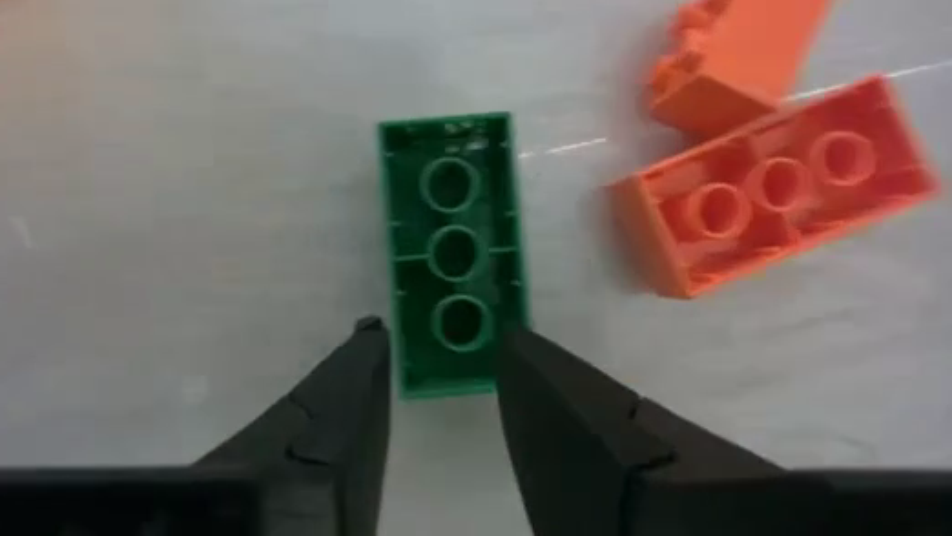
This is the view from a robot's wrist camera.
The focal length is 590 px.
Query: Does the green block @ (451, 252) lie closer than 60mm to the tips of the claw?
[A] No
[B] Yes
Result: [B]
